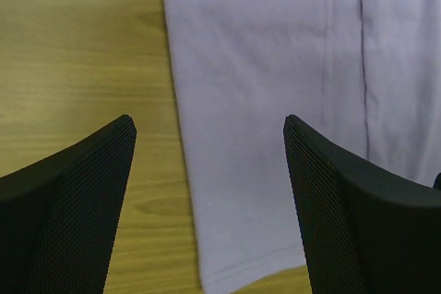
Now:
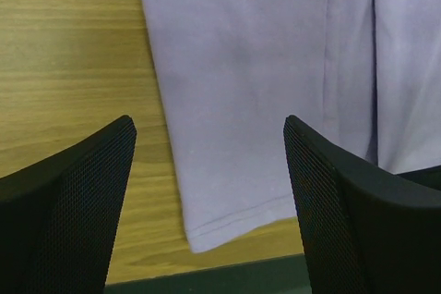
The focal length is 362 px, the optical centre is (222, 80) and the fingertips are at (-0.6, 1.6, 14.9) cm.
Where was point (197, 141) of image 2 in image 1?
[214, 195]
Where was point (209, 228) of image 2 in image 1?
[221, 275]
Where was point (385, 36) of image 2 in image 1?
[372, 101]
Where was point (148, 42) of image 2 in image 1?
[176, 112]
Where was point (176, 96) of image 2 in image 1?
[196, 154]
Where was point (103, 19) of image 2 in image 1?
[139, 94]
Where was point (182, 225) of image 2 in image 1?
[197, 272]
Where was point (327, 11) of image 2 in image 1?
[322, 87]
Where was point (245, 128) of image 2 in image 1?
[254, 184]
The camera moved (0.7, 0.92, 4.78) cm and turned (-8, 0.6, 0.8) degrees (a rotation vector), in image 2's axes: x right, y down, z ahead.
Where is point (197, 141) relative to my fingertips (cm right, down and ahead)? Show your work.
Match in image 1: (214, 195)
Lens distortion: small, but there's too little parallax to triangulate reliably
Depth ≈ 24.1 cm
Right of the camera = (x − centre x) × depth ÷ focal length = (197 − 222) × 24.1 ÷ 362 = -1.7 cm
Down from the camera = (y − centre y) × depth ÷ focal length = (141 − 80) × 24.1 ÷ 362 = 4.1 cm
Offset = (right, down, depth) − fingertips = (-1.7, 4.1, 24.1) − (-0.6, 1.6, 14.9) = (-1.1, 2.5, 9.2) cm
Would closing now pinch that exact spot? no
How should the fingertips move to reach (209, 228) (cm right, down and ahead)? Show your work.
Match in image 1: (221, 275)
Lens distortion: small, but there's too little parallax to triangulate reliably
Depth ≈ 26.9 cm
Right of the camera = (x − centre x) × depth ÷ focal length = (209 − 222) × 26.9 ÷ 362 = -1.0 cm
Down from the camera = (y − centre y) × depth ÷ focal length = (228 − 80) × 26.9 ÷ 362 = 11.0 cm
Offset = (right, down, depth) − fingertips = (-1.0, 11.0, 26.9) − (-0.6, 1.6, 14.9) = (-0.4, 9.4, 12.0) cm
Would closing now pinch that exact spot? no
